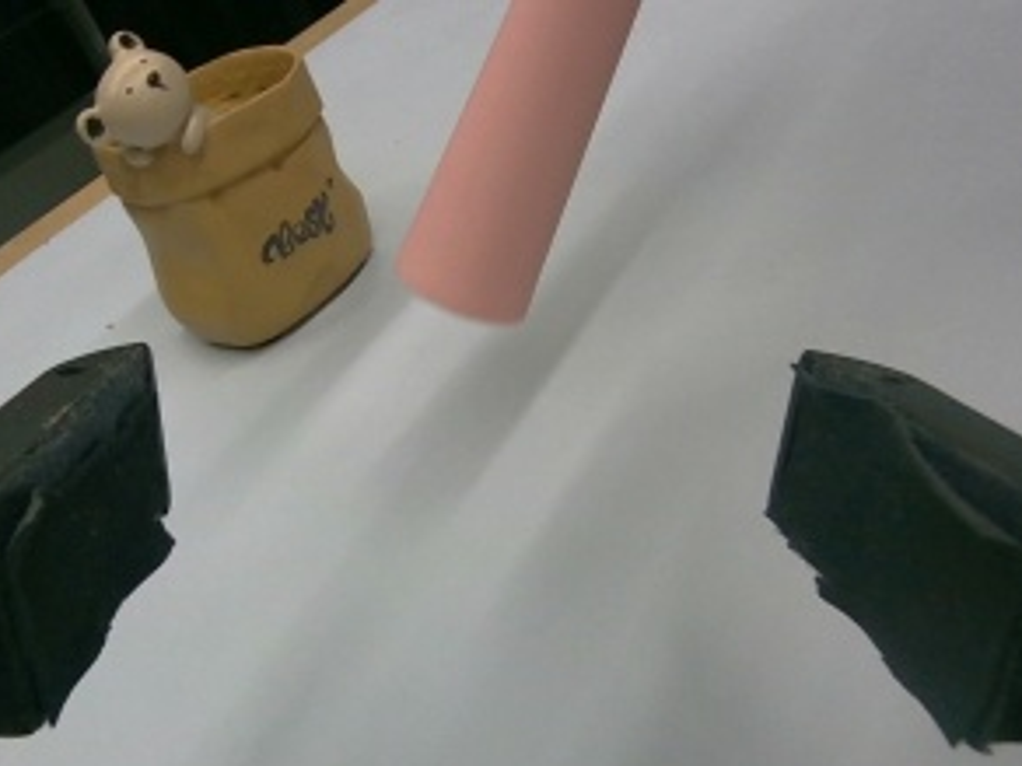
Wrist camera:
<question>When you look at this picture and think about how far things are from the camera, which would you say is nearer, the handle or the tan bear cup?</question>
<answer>the handle</answer>
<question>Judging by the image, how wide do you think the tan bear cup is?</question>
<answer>about 7.3 centimeters</answer>
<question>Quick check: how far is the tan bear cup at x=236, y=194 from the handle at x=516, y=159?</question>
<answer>about 11.7 centimeters</answer>
